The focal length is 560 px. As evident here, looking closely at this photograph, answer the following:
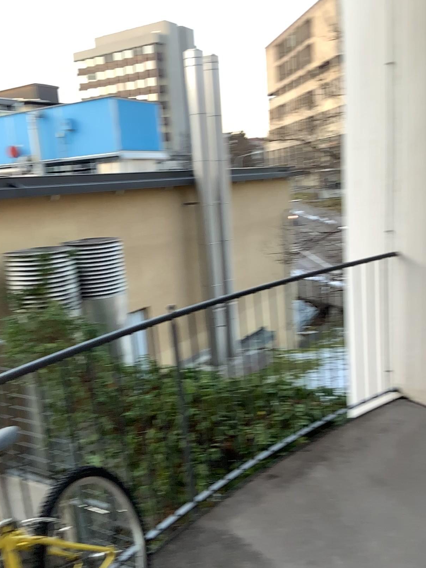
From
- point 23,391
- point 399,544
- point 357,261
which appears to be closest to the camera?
point 23,391

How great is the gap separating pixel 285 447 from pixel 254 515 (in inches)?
25.4

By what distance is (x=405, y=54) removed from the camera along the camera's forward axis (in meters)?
3.52

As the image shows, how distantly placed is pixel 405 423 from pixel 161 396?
1751mm

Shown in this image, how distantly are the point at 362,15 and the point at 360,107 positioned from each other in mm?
615

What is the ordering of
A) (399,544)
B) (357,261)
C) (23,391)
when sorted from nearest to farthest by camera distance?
(23,391) < (399,544) < (357,261)

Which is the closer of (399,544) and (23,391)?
(23,391)

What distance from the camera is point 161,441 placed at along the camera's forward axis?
100 inches

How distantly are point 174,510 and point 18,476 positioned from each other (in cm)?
100

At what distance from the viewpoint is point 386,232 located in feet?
12.7

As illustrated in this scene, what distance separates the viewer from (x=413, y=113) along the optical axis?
3.52 metres

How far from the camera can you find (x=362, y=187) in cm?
401

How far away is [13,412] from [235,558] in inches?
45.7

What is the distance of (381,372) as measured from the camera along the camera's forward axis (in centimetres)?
412

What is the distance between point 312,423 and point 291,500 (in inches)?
28.1

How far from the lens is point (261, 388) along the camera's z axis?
3.13 m

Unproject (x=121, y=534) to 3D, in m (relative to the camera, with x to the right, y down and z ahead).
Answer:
(-0.36, 0.98, 2.17)

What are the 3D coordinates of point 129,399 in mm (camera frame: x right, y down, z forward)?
(-360, 499, 2416)

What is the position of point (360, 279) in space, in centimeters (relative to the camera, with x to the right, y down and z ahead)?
(110, -3, 422)

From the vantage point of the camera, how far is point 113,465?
2.26 metres

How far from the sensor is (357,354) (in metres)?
4.31
